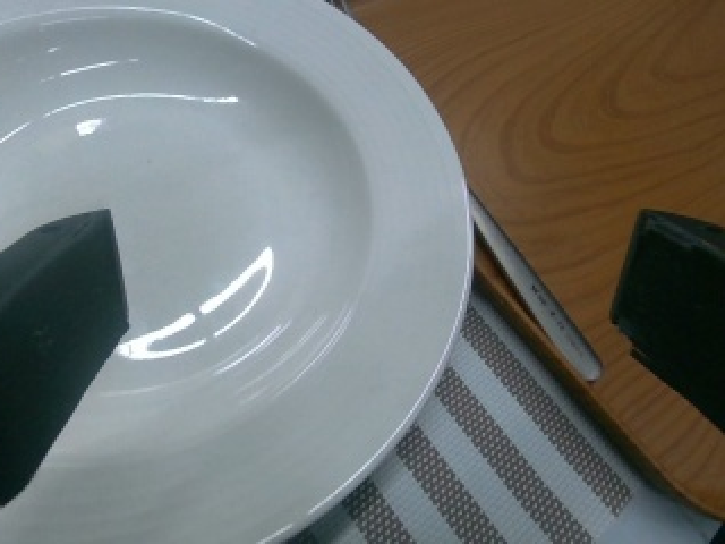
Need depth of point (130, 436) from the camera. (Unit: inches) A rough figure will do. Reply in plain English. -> 5 inches, roughly.
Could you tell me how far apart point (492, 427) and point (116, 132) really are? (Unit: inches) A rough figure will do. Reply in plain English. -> About 7 inches apart.
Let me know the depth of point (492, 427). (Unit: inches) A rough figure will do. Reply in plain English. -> 6 inches.
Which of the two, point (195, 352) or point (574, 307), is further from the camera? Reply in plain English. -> Point (574, 307) is the more distant one.
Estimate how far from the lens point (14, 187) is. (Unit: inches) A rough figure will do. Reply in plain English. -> It's roughly 6 inches from the lens.
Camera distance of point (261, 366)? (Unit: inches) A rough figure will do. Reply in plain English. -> 6 inches or so.
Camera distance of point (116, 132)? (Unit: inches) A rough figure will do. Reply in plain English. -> That's 7 inches.
